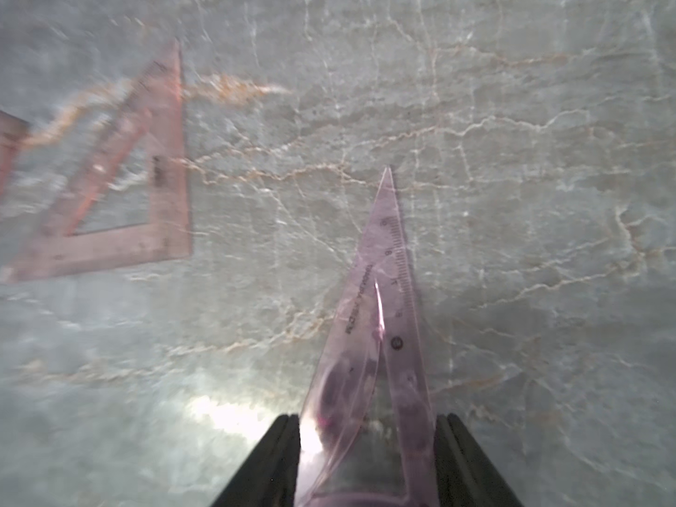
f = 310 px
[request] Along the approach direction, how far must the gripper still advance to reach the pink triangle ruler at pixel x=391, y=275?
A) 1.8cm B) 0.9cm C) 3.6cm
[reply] C
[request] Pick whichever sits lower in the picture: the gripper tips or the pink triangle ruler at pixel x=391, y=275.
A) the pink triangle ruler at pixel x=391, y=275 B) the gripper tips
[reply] B
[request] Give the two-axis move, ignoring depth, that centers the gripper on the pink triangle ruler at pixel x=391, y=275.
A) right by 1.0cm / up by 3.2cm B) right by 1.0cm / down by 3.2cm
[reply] A
